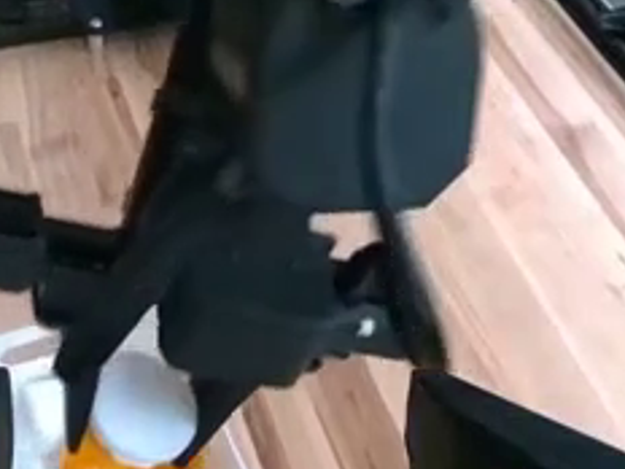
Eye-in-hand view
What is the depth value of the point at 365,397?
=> approximately 56.2 centimeters
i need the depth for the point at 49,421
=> approximately 48.8 centimeters
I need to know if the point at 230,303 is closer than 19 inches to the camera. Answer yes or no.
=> yes
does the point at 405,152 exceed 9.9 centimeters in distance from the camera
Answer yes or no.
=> yes
